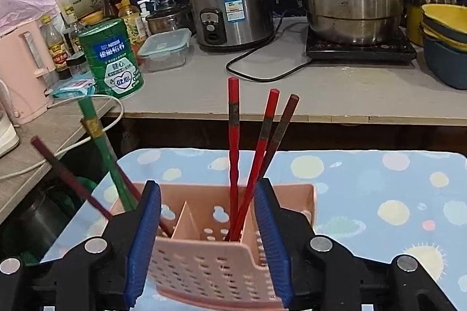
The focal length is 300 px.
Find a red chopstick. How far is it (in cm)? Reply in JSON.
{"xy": [233, 85], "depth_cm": 24.1}
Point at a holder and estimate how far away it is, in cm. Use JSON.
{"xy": [196, 268], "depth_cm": 24.3}
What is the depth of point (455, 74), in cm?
46.0
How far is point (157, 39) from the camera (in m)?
0.901
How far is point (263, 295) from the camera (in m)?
0.253
